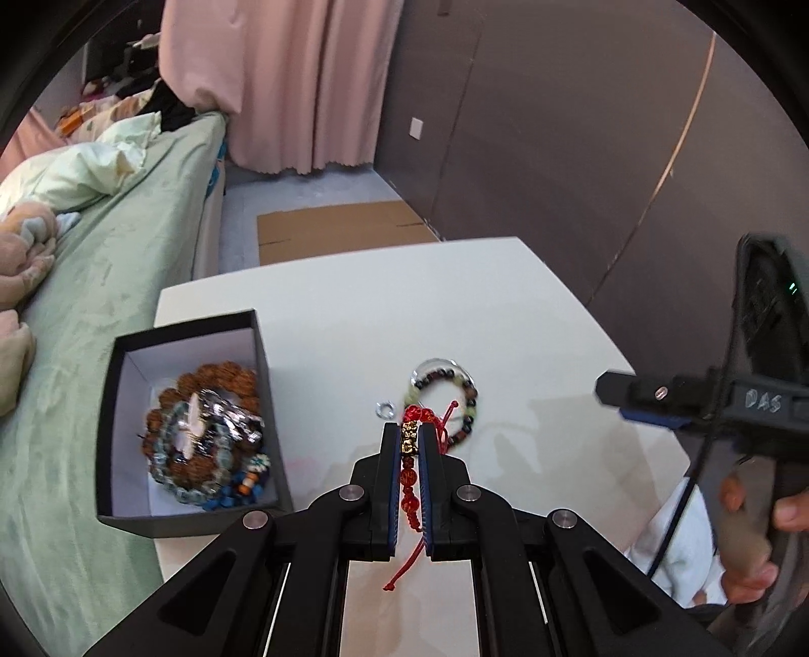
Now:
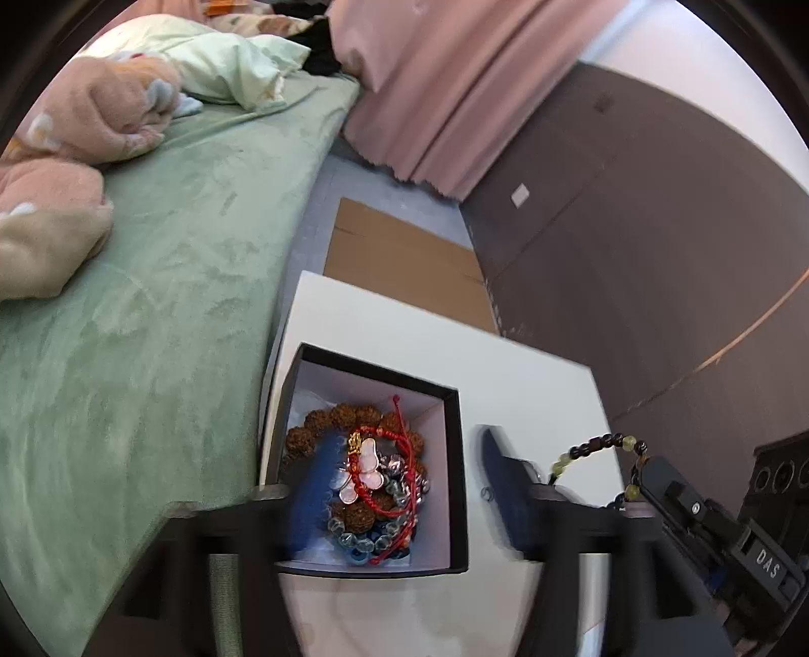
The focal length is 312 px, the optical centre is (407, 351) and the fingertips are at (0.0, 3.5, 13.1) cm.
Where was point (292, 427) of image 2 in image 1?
[149, 412]
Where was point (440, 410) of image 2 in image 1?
[251, 338]
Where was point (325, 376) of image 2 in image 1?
[153, 355]
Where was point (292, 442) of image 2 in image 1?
[148, 423]
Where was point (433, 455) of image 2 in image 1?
[259, 385]
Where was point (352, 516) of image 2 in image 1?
[188, 471]
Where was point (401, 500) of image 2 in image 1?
[221, 443]
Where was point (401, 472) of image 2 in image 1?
[225, 413]
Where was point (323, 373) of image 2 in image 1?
[149, 353]
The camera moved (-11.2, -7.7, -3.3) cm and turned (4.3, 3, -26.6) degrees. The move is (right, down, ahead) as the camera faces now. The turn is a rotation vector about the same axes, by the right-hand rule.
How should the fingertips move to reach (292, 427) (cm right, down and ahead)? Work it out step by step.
Same point in image 1: (149, 412)
Lens distortion: too large to triangulate
Depth by eye ≈ 18.1 cm
Right of the camera ≈ -7.1 cm
Down from the camera ≈ 4.7 cm
Offset = (right, down, depth) − fingertips = (-7.1, 4.7, 18.1) − (0.0, 3.5, 13.1) = (-7.1, 1.2, 5.0) cm
Would the fingertips close on that exact spot? no
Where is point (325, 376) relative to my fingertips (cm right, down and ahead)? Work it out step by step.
Same point in image 1: (153, 355)
Lens distortion: too large to triangulate
Depth by eye ≈ 17.8 cm
Right of the camera = (x − centre x) × depth / focal length = (325 − 407) × 17.8 / 312 = -4.7 cm
Down from the camera = (y − centre y) × depth / focal length = (376 − 351) × 17.8 / 312 = 1.4 cm
Offset = (right, down, depth) − fingertips = (-4.7, 1.4, 17.8) − (0.0, 3.5, 13.1) = (-4.7, -2.1, 4.7) cm
Would the fingertips close on that exact spot? no
